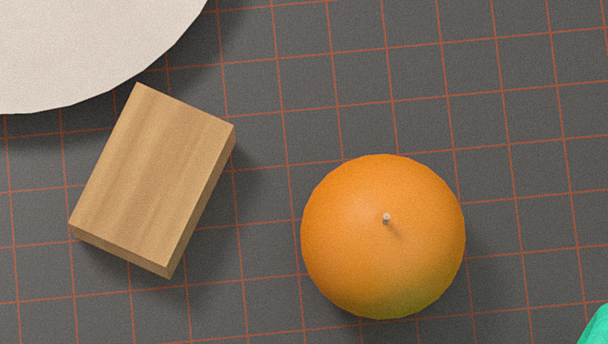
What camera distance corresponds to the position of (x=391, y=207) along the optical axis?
0.786 metres

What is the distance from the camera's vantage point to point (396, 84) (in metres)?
0.852

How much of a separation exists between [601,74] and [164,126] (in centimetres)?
16.9

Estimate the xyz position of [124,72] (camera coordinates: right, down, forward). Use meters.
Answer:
(-0.067, -0.037, 0.831)

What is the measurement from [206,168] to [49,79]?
7.1 centimetres

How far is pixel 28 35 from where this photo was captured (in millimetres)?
850

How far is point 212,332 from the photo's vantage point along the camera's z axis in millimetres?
832

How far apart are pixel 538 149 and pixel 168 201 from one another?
0.144 m

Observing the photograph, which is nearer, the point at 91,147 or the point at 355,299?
the point at 355,299

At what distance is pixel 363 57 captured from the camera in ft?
2.803

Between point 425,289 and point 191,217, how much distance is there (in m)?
0.091

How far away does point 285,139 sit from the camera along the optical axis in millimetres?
848

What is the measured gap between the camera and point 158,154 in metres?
0.818

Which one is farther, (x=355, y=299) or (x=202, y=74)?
(x=202, y=74)

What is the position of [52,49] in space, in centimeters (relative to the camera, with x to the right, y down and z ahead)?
(-9.5, -4.6, 84.5)

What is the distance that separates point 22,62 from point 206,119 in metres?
0.077

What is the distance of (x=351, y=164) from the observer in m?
0.803

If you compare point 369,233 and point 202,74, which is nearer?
point 369,233

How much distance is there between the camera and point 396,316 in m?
0.804

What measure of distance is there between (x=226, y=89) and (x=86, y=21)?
5.9 cm

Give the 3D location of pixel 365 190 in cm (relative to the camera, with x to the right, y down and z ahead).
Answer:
(2.2, 0.6, 78.9)
